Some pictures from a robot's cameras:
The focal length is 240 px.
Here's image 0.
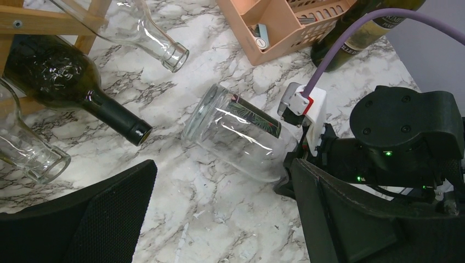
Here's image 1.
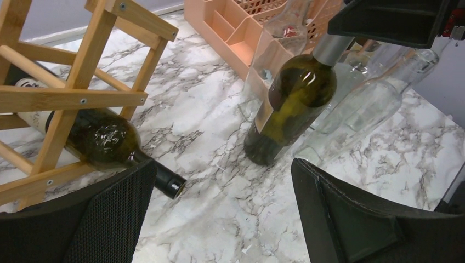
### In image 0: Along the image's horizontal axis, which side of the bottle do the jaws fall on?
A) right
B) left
A

